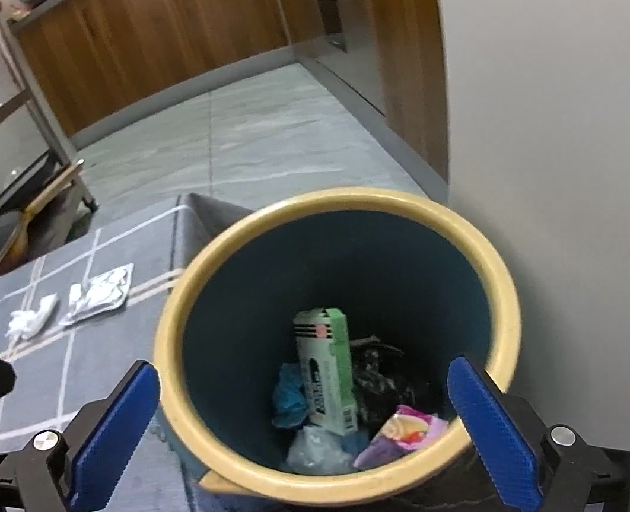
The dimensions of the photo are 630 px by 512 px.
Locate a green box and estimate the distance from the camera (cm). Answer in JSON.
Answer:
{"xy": [323, 367], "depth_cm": 36.1}

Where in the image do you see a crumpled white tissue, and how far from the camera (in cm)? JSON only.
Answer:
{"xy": [29, 323], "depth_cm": 33.5}

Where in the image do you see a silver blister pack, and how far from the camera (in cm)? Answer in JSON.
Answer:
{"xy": [98, 294], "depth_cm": 34.5}

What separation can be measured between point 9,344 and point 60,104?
1.593 m

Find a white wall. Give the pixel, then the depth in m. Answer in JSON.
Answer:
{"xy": [602, 106], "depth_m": 0.123}

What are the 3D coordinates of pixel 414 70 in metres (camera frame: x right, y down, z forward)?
(0.160, -0.294, 0.513)

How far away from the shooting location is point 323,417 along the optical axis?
36.4cm

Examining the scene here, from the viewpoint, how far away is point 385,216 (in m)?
0.313

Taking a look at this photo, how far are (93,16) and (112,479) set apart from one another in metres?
1.819

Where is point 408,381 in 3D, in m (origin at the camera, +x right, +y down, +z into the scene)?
(0.096, 0.128, 0.349)

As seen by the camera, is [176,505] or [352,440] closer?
[176,505]

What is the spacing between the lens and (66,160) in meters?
0.880

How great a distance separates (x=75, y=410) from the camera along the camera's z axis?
25.5cm

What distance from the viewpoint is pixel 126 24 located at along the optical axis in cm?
122.9

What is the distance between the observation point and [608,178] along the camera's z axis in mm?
137

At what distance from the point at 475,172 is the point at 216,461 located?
277 millimetres

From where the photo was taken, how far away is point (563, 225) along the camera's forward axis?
18.5cm

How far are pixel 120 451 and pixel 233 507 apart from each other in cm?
19.9

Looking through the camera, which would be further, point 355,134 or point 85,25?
point 85,25

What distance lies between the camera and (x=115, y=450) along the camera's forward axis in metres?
0.073

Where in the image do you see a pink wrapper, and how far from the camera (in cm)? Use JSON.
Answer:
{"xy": [403, 432], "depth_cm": 29.7}
